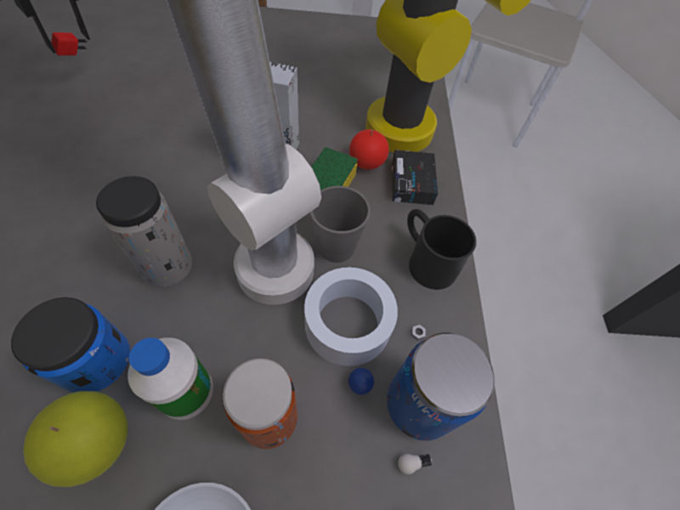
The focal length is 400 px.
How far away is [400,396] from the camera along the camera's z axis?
0.39 m

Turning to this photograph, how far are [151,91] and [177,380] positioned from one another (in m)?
0.58

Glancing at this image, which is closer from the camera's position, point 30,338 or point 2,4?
point 30,338

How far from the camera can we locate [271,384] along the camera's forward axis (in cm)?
34.4

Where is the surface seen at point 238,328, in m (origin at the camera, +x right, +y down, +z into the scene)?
(-0.126, 0.091, 0.497)

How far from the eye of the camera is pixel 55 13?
84.2 centimetres

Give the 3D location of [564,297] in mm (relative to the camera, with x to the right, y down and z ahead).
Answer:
(878, 168, 1568)

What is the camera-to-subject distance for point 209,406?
1.465 ft

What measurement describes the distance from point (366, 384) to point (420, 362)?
106 mm

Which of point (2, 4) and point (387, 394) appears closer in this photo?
point (387, 394)

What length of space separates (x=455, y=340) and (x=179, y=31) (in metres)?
0.33

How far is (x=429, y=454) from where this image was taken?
43.5cm

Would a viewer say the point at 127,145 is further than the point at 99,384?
Yes

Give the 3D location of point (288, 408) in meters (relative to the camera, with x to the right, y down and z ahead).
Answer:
(-0.045, 0.134, 0.351)

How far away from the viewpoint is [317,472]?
1.375ft

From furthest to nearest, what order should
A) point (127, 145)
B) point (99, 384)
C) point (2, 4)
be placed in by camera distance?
1. point (2, 4)
2. point (127, 145)
3. point (99, 384)

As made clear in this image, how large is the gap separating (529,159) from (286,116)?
1.79 metres

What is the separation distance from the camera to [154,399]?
361mm

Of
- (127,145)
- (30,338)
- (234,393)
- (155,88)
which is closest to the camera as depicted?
(234,393)

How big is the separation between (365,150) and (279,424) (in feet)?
1.36

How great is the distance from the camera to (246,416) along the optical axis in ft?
1.08

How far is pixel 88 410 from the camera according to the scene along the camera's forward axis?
37.2 cm

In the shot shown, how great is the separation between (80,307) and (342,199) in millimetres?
320
